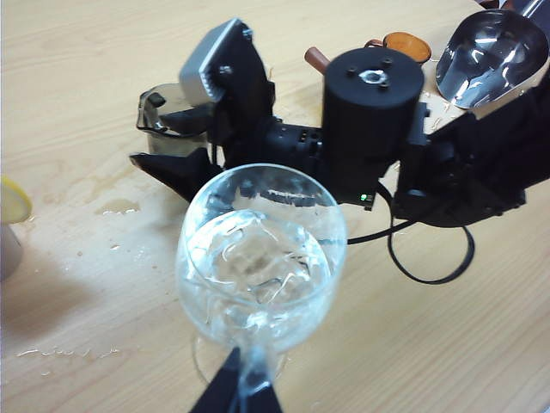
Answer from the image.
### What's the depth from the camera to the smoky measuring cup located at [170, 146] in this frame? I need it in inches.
About 12.5 in.

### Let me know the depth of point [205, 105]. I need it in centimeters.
25.4 cm.

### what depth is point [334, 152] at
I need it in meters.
0.263 m, roughly.

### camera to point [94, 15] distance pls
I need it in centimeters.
That's 51.8 cm.

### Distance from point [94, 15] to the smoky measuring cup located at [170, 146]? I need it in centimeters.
I'd say 32.8 cm.

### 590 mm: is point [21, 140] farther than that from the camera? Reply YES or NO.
NO

